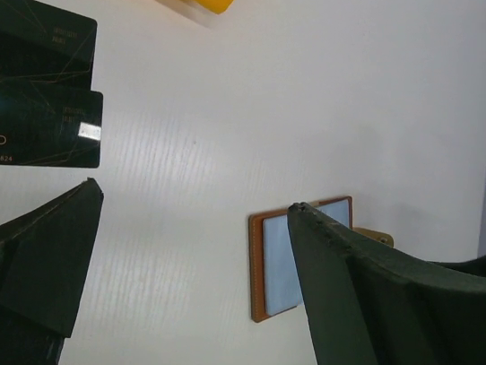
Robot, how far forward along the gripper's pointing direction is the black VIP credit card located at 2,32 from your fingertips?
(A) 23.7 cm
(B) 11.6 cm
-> (B)
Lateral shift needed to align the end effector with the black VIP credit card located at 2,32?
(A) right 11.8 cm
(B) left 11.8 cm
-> (B)
